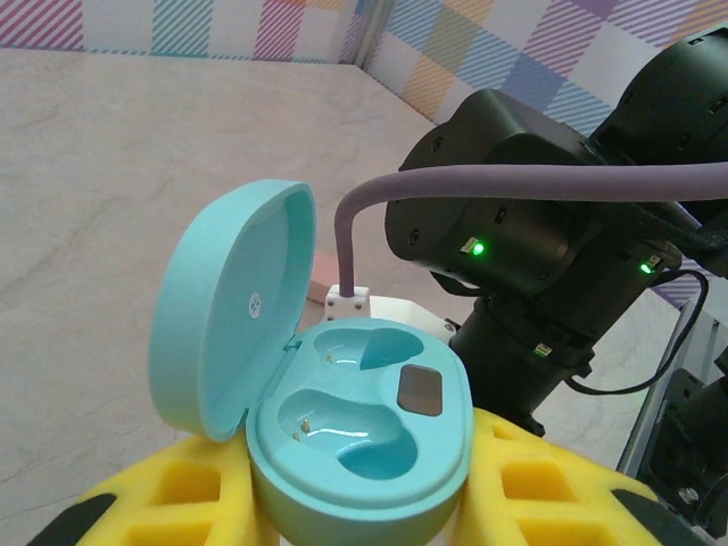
Question: depth from camera for the blue case at (x=358, y=428)
Answer: 3.1 inches

Question: depth from camera for the point at (x=238, y=349)
Answer: 3.2 inches

Question: depth from camera for the point at (x=174, y=32)
Answer: 24.5 inches

Question: depth from camera for the point at (x=661, y=123)
Answer: 6.9 inches

Question: depth from camera for the point at (x=438, y=253)
Answer: 6.3 inches

Question: depth from camera for the point at (x=422, y=38)
Answer: 32.7 inches

Question: closest to cam between the point at (x=463, y=81) and the point at (x=349, y=173)?
Answer: the point at (x=349, y=173)

